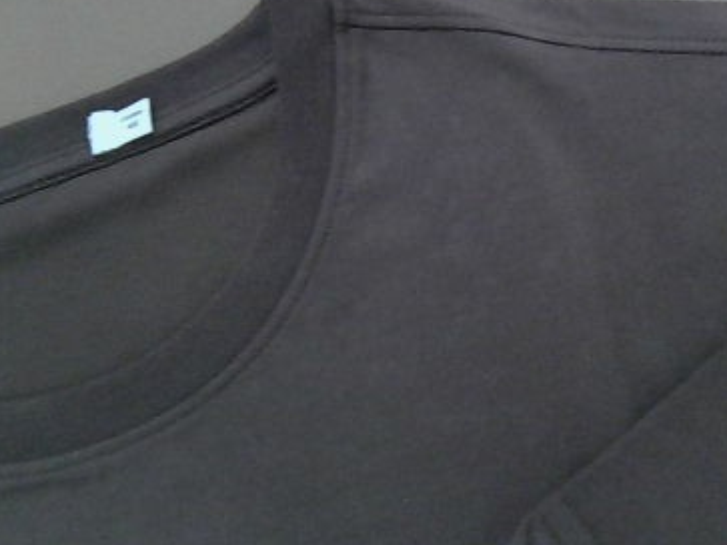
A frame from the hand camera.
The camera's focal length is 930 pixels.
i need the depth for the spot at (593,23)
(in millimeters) I'd say 243 millimeters.
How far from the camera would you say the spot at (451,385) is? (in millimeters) The depth is 234 millimeters.
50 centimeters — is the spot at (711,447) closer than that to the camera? Yes.
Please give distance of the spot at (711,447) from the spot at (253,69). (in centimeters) roughly 15.8 centimeters
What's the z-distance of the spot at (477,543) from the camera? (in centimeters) Its depth is about 22.6 centimeters.
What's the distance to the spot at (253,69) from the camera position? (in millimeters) It's roughly 265 millimeters from the lens.
